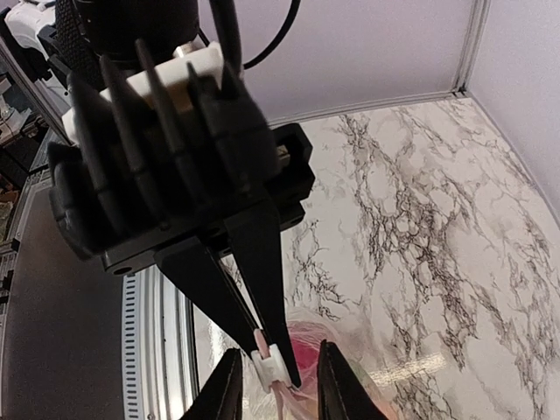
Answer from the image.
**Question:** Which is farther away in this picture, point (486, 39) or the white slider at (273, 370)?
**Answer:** Point (486, 39) lies farther out.

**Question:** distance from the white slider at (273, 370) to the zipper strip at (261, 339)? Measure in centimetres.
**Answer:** Approximately 1.7 cm.

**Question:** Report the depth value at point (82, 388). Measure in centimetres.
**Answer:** Roughly 39.4 cm.

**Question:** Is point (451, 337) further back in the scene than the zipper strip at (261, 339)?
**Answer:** yes

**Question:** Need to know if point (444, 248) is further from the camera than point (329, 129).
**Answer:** no

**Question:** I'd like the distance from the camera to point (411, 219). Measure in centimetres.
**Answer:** The depth is 47.9 cm.

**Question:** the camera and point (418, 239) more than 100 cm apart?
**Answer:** no

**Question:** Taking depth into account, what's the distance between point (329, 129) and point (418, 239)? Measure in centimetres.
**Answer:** About 29.8 cm apart.

